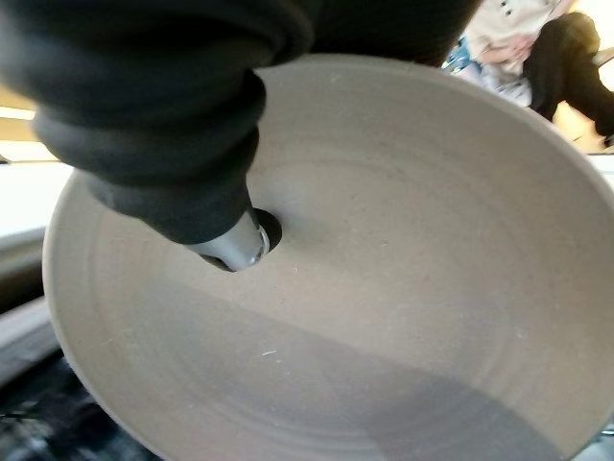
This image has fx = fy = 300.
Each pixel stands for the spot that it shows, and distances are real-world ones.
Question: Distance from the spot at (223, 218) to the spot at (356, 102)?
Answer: about 2.1 in

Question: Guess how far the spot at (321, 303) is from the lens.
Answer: about 5.7 in

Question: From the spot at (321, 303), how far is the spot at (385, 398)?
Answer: about 2.3 in

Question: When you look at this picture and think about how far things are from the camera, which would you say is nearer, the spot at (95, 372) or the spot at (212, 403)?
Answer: the spot at (95, 372)

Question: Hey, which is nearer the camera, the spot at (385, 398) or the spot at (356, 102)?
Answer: the spot at (356, 102)

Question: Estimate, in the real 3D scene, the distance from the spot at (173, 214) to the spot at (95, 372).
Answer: about 4.5 in

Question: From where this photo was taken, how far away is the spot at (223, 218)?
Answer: about 3.0 in

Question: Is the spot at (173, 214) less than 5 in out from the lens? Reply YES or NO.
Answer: YES

